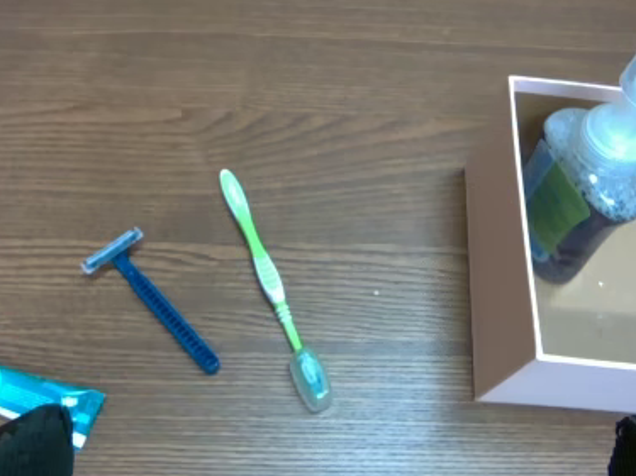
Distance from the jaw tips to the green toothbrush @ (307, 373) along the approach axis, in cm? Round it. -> 19 cm.
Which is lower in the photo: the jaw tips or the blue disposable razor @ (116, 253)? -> The jaw tips.
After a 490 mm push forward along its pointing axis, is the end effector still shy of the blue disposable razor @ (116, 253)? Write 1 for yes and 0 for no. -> 0
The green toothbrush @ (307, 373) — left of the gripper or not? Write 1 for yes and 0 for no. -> 1
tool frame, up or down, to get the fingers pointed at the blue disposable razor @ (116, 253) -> Down.
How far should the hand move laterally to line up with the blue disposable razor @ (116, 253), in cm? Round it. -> 15 cm left.
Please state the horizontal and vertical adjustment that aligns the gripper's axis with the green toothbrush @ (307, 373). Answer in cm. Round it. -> 2 cm left, 15 cm down.
